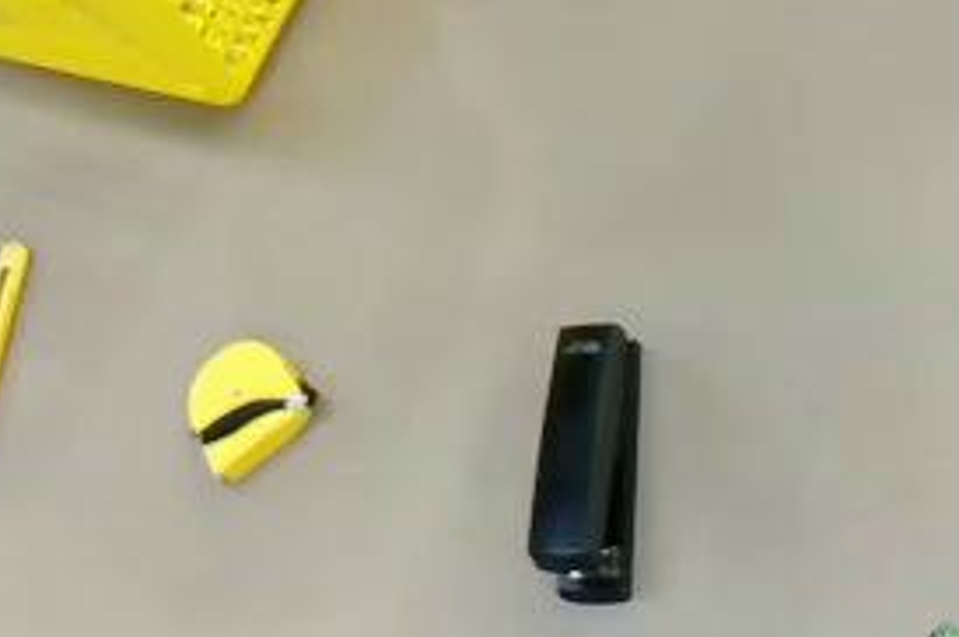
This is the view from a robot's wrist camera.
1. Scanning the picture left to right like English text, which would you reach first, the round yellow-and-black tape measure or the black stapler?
the round yellow-and-black tape measure
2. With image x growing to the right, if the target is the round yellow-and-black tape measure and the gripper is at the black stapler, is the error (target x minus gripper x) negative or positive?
negative
